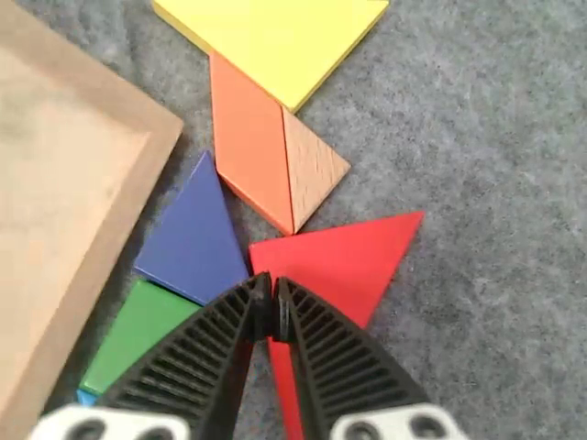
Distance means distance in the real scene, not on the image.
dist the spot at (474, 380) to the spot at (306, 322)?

8.1 cm

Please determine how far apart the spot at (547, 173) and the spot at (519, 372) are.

8.4 cm

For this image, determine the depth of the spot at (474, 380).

15.2 cm

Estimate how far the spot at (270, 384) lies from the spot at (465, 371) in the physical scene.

7.1 cm

